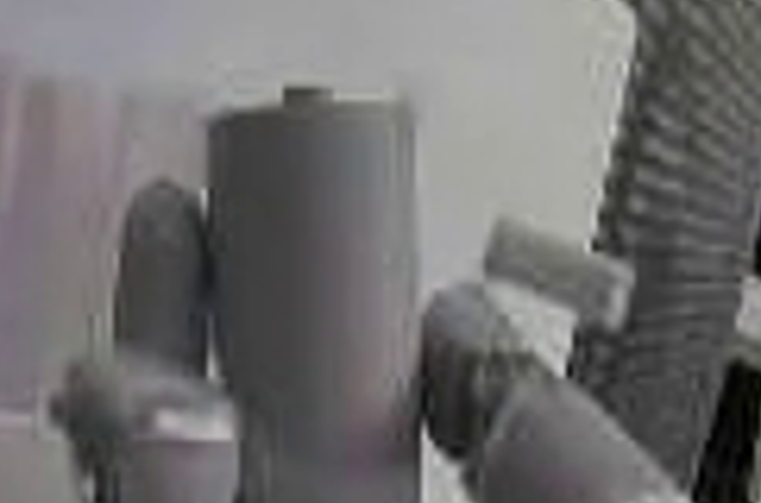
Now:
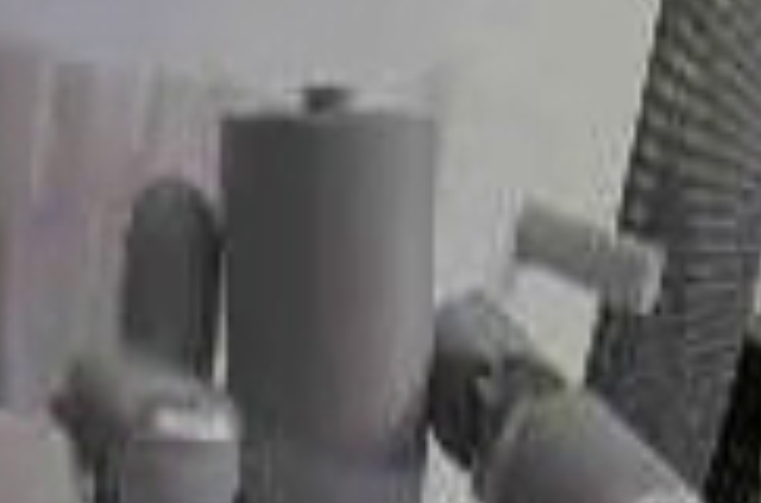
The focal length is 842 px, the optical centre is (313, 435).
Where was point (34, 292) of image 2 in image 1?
[9, 299]
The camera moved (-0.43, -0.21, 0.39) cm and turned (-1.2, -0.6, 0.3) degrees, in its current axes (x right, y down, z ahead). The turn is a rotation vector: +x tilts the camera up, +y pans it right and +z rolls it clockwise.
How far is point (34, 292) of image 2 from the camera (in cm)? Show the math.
In image 1: (9, 299)
Lens distortion: too large to triangulate
Depth by eye ~ 12.2 cm
